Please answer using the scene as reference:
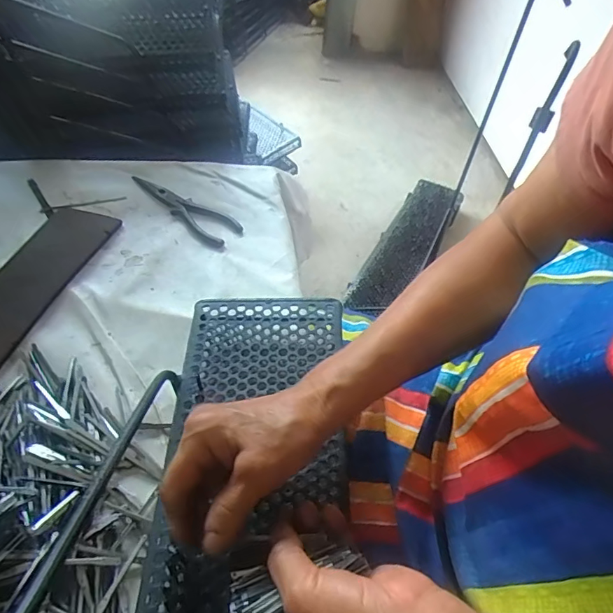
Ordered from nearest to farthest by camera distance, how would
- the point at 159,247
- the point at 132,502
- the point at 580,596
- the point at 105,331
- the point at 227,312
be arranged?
the point at 580,596
the point at 132,502
the point at 227,312
the point at 105,331
the point at 159,247

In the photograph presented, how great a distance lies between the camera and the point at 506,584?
0.247 meters

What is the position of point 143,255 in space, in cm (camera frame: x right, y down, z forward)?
(-20.8, -6.4, 59.7)

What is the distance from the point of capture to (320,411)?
304 millimetres

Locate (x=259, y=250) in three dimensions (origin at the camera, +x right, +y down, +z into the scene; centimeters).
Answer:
(-6.0, -7.3, 61.0)

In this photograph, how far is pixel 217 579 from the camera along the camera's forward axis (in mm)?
322

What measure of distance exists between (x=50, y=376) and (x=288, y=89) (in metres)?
1.805

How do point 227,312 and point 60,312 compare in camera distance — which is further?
point 60,312

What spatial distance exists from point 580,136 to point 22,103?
2.311ft

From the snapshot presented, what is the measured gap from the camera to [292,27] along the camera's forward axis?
242.0 centimetres

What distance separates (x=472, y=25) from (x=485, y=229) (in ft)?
5.598

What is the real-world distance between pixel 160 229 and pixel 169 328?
168 millimetres

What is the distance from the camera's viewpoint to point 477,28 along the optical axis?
5.561 ft

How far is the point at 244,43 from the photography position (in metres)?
2.205

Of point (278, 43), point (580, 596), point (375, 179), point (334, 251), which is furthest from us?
point (278, 43)

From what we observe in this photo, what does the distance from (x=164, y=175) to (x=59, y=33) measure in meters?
0.210

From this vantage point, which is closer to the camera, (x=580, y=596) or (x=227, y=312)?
(x=580, y=596)

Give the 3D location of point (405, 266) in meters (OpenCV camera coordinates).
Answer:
(0.265, -0.106, 1.258)

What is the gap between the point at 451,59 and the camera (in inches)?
71.68

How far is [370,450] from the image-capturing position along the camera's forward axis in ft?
1.524

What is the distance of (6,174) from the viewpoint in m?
0.686

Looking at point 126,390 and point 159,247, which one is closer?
point 126,390

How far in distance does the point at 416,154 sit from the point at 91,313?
1504 mm
